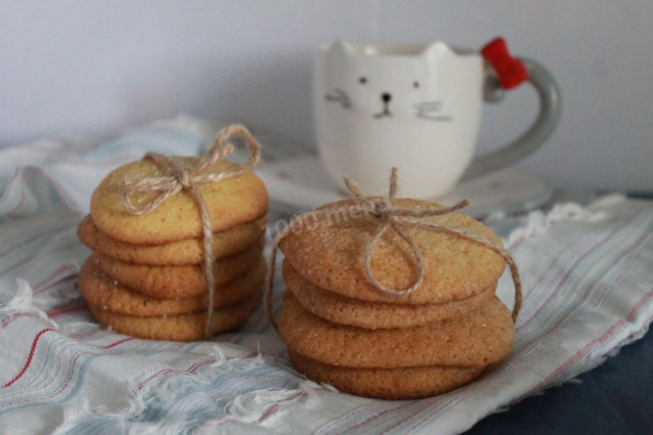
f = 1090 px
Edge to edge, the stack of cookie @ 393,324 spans 7 centimeters.
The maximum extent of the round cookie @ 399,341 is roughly 7 centimeters.
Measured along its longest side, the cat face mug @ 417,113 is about 11 centimeters.
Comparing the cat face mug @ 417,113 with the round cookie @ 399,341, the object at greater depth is the cat face mug.
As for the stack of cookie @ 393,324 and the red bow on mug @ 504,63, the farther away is the red bow on mug.
